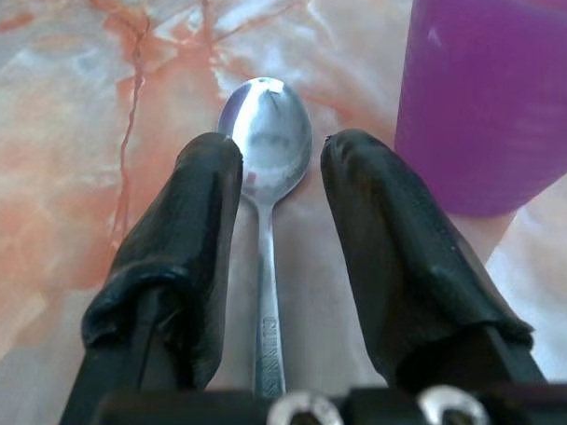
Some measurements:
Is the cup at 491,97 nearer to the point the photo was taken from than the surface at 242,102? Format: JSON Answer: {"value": true}
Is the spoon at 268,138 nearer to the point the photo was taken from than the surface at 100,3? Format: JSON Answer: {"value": true}
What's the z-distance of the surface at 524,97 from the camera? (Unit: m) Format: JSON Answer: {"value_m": 0.088}
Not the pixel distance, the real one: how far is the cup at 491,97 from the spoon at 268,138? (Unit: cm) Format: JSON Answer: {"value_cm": 8.0}
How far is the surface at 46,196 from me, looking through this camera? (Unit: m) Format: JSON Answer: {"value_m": 0.155}
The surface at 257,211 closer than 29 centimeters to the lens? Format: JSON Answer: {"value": true}
